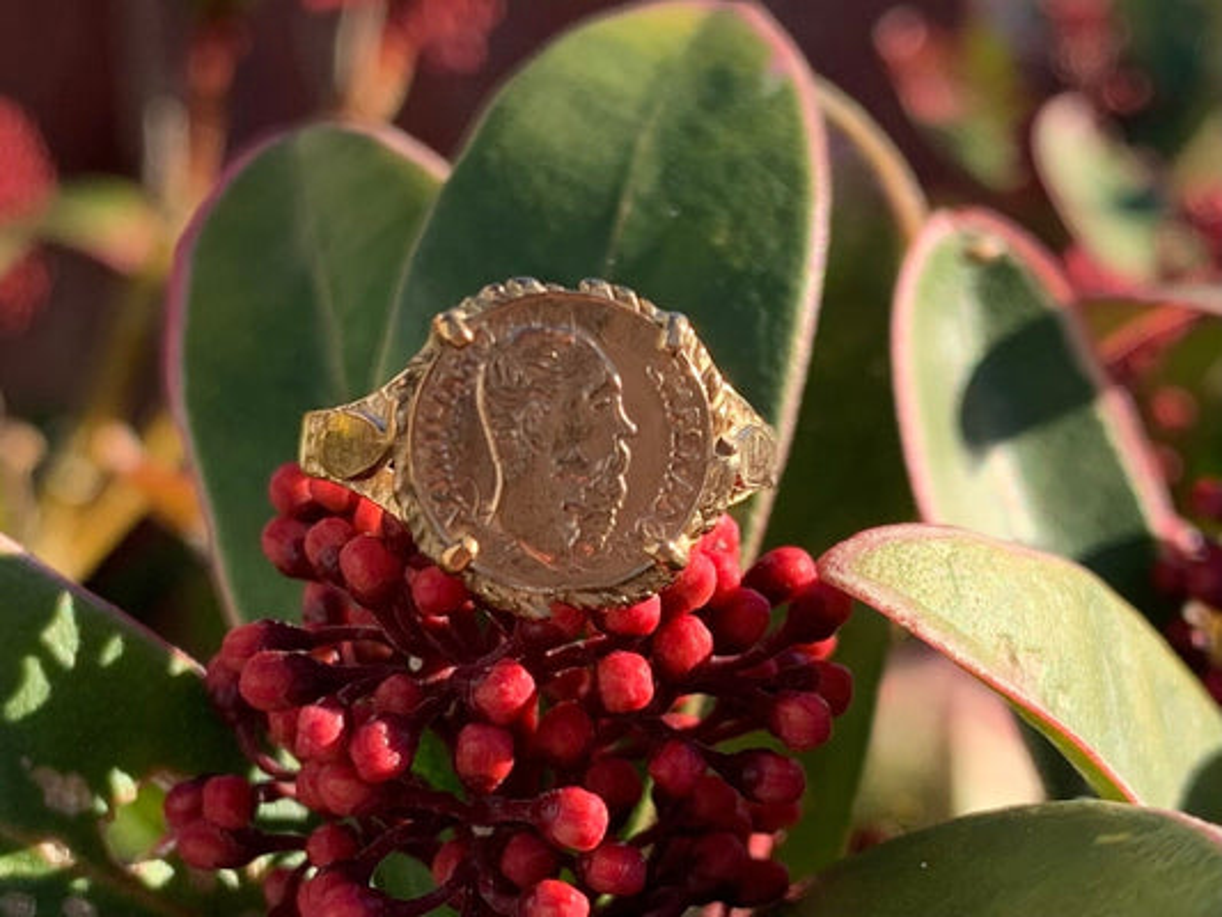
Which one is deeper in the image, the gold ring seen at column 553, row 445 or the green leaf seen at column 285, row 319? green leaf
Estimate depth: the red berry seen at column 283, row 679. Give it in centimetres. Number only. 10.6
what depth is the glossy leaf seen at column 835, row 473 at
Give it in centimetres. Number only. 13.4
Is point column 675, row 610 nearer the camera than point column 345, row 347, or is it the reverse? point column 675, row 610
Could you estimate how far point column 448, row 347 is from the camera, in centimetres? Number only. 10.5
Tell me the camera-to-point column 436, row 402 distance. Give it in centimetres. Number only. 10.5
